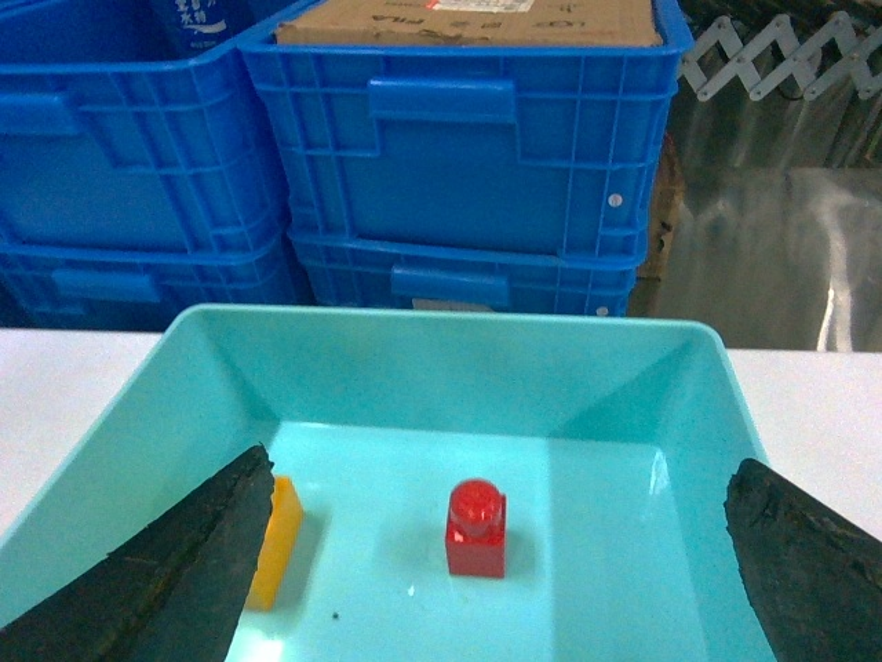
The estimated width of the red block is 1 inch.
